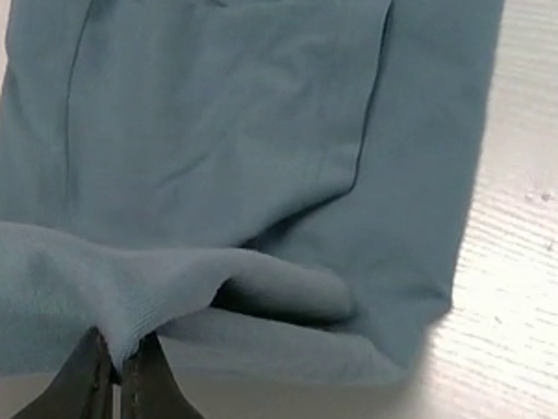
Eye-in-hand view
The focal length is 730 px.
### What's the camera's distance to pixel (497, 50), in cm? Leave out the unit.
37

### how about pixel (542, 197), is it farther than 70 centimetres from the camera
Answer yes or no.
no

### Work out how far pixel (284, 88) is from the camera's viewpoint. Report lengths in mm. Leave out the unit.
397

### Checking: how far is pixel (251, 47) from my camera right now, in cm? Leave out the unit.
41

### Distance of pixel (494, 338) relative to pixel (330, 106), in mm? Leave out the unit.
139

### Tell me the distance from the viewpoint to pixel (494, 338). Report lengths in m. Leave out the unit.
0.33

